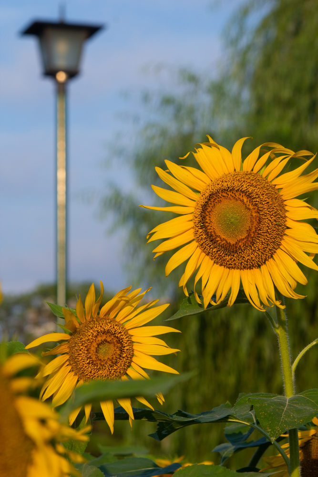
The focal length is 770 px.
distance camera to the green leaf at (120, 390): 98.0 centimeters
